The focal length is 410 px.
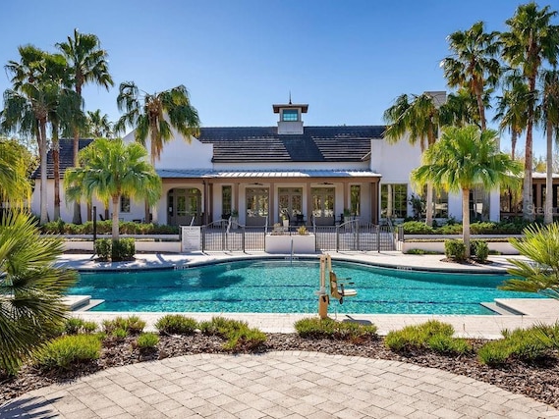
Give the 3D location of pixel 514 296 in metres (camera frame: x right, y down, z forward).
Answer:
(6.34, 2.36, 11.24)

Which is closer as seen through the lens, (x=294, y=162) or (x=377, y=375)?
(x=377, y=375)

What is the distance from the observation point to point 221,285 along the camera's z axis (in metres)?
12.6

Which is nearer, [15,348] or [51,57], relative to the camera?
[15,348]

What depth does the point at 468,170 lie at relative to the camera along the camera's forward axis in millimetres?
14689

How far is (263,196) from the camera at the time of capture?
90.6 ft

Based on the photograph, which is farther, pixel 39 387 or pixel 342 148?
pixel 342 148

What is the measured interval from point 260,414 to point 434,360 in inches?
103

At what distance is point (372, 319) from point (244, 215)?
20127mm

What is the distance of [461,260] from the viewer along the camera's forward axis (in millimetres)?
15805

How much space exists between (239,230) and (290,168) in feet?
19.8

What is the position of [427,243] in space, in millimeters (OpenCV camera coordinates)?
(6626, 1537, 18502)

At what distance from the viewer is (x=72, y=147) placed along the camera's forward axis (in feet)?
97.5

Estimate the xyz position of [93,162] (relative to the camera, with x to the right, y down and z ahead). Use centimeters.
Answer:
(-727, -185, 1590)

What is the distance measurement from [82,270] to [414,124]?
1649cm

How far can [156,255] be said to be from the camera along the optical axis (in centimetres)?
1741

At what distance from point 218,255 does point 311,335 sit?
1124 centimetres

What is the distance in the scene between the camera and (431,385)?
4591mm

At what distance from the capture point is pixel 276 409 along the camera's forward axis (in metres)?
3.96

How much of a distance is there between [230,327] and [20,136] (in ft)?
69.7

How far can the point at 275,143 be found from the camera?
96.8ft

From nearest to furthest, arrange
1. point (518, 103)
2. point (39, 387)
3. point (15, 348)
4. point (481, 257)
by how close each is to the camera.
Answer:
point (15, 348), point (39, 387), point (481, 257), point (518, 103)

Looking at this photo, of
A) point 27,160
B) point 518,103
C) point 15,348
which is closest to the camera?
point 15,348
